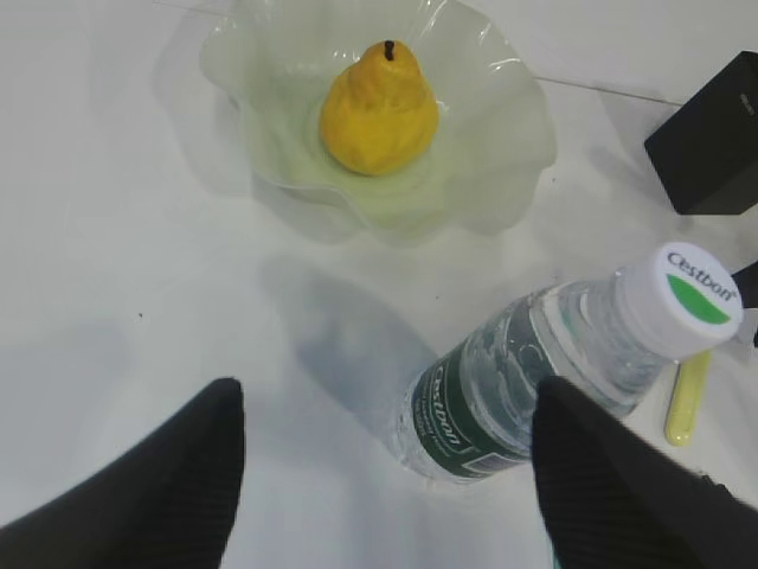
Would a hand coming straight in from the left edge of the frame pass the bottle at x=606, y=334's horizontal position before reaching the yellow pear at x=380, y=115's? no
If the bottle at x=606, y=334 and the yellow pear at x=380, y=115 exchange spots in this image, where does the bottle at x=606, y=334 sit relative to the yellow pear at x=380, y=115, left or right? left
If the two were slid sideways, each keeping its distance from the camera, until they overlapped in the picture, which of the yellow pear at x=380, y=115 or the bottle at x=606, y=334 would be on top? the bottle
